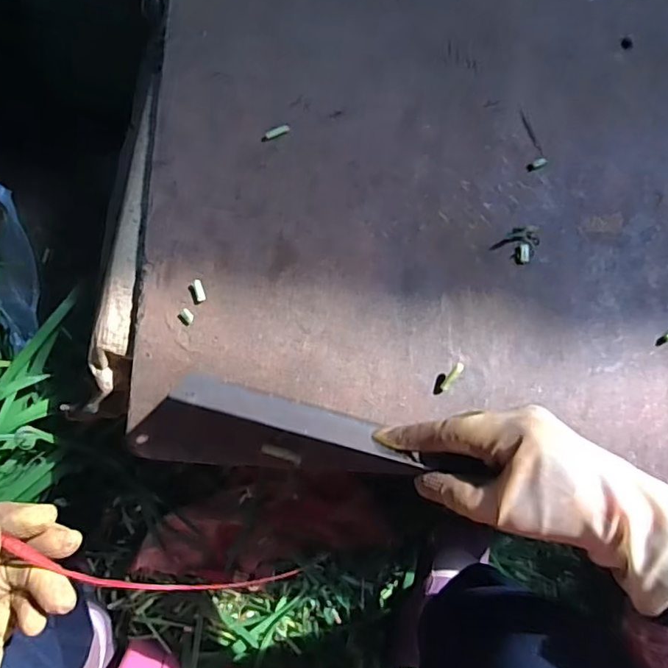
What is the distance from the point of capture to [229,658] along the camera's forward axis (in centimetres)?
62.8

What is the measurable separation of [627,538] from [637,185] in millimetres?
310

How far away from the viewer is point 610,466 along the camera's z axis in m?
0.329

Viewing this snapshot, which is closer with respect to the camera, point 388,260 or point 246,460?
point 246,460

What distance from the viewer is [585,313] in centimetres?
46.2

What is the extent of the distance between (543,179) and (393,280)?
153 mm

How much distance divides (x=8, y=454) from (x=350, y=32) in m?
0.509

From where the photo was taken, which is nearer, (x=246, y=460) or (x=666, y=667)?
(x=666, y=667)

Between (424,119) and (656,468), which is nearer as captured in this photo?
(656,468)

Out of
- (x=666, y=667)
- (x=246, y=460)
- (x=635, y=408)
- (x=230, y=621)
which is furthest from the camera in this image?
(x=230, y=621)

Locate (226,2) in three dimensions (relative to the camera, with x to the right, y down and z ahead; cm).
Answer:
(-9.7, -28.9, 49.7)

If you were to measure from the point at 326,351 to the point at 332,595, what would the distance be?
387 millimetres

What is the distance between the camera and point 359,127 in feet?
1.567

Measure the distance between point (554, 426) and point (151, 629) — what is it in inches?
21.97

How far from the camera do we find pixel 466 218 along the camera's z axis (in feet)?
1.542

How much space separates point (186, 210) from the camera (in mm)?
447

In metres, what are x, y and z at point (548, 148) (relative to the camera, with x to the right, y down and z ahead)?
(0.175, -0.152, 0.491)

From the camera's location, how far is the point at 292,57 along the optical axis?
0.490m

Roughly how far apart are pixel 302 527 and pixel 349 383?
1.013 ft

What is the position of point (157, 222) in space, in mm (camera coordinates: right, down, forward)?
(-146, -90, 443)

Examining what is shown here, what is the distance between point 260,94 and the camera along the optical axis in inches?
18.79

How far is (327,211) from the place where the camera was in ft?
1.504

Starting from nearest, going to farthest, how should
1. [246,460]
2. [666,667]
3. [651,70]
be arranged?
[666,667] → [246,460] → [651,70]
